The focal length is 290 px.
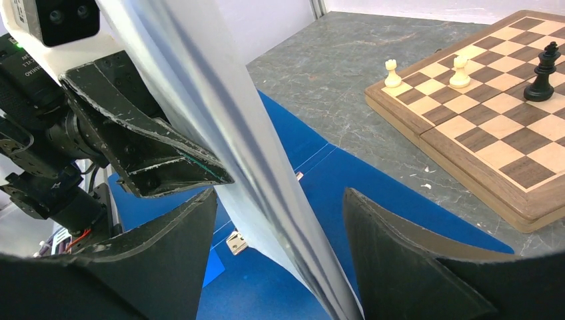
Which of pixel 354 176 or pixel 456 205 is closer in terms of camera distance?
pixel 456 205

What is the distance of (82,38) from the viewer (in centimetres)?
19.6

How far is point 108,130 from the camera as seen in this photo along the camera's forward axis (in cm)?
19.5

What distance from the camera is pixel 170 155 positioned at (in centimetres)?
19.7

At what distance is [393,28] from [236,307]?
2.040 ft

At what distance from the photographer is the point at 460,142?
1.055 feet

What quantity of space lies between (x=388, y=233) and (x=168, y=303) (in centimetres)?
7.0

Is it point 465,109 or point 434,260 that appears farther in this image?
point 465,109

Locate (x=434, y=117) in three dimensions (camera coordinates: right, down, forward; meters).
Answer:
(0.194, -0.056, 0.362)

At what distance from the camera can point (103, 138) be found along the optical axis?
0.193 meters

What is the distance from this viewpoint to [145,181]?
21.5 cm

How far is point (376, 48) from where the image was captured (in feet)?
1.931

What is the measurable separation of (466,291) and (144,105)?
0.226 meters

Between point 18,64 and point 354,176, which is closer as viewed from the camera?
point 18,64

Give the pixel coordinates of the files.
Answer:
(220, 113)

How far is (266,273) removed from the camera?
12.69 inches

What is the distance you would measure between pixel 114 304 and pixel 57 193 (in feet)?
1.552

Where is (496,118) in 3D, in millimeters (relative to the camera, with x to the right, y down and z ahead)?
(247, -49, 326)
